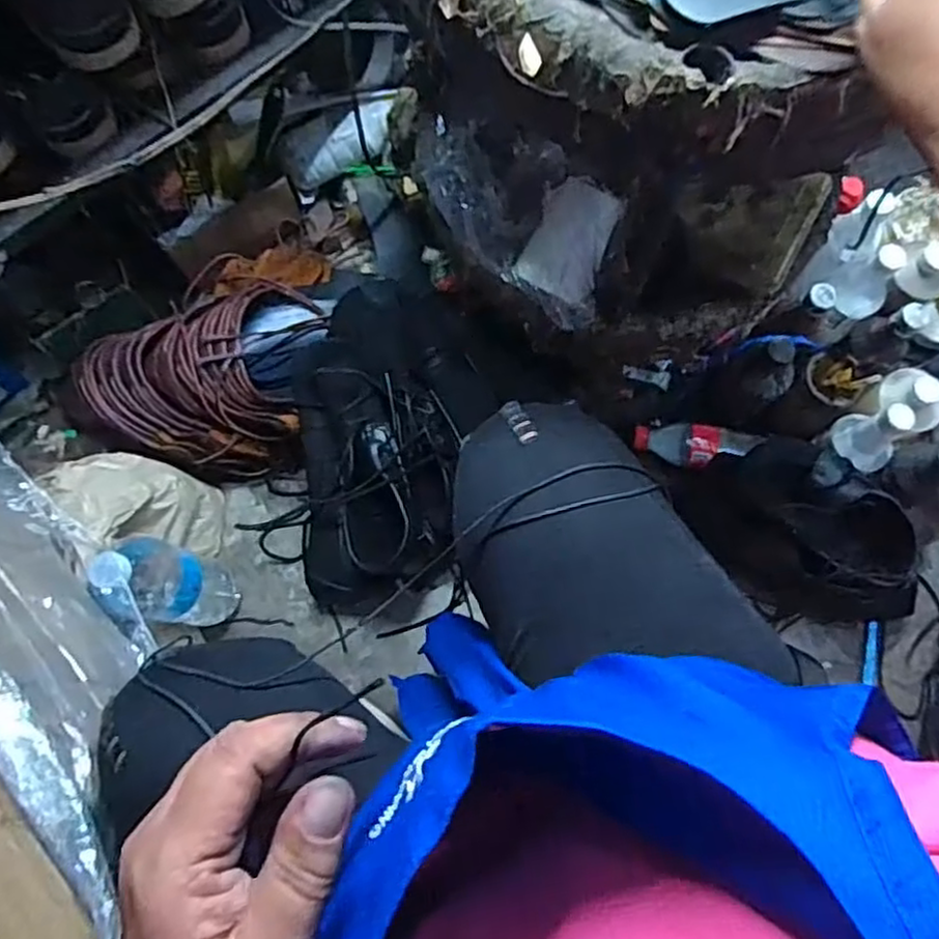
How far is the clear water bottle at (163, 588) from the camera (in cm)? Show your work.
Edges: (88, 563), (235, 614)
Physical span ≈ 16.1 cm
Span in pixels = √((235 − 88)² + (614 − 563)²) = 156 px
Focal length ≈ 720 px
Depth = focal length × physical span ÷ span in pixels = 720 × 16.1 ÷ 156 = 74.3 cm
